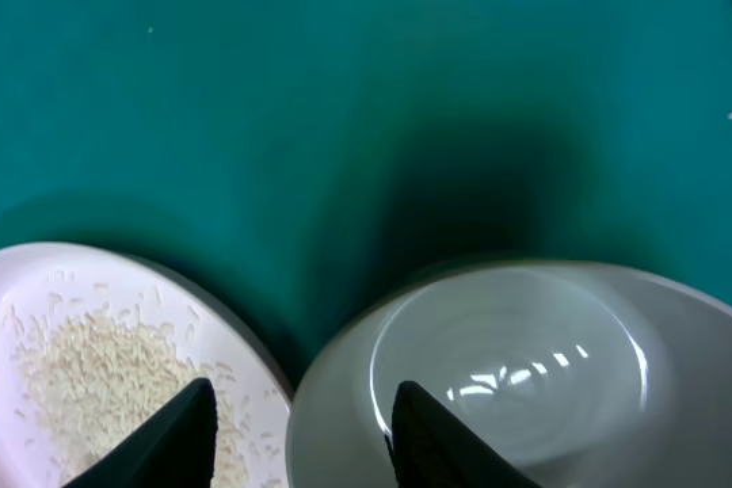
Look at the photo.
[INFO] the round white plate at pixel (30, 273) left/right from fingers (metres; positive means right): -0.106
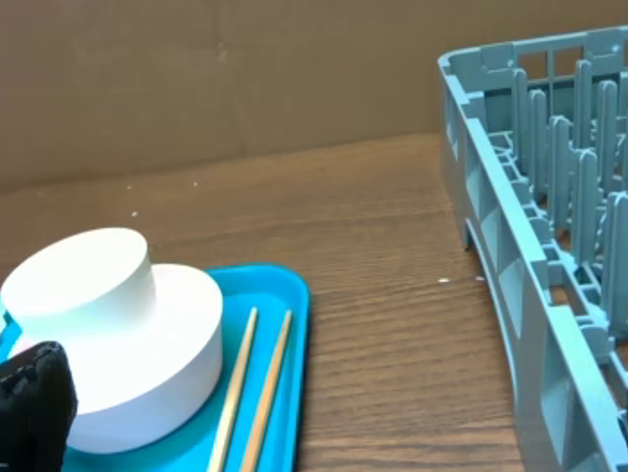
[INFO] the teal tray at pixel (268, 288) left/right from fingers (metres; positive means right): -0.058
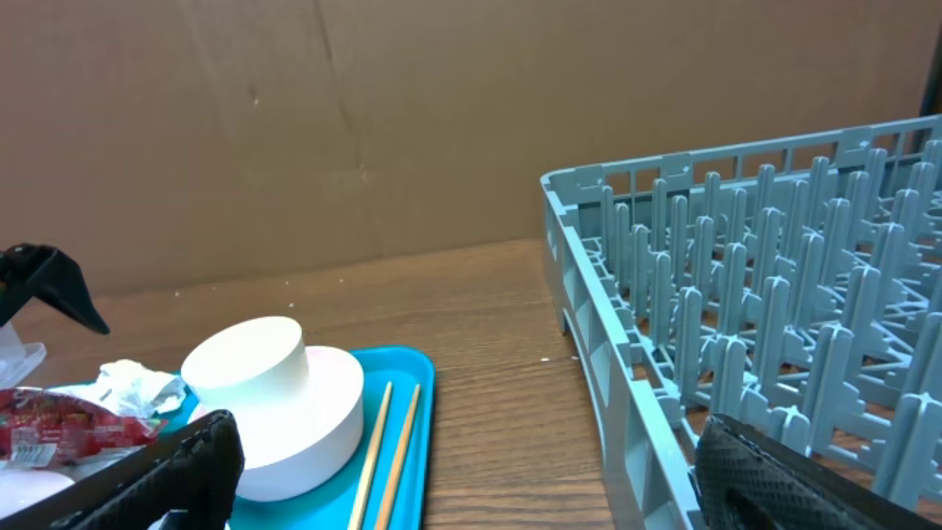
[INFO] the white napkin at pixel (136, 390) left/right from fingers (metres; count right as positive): -0.282
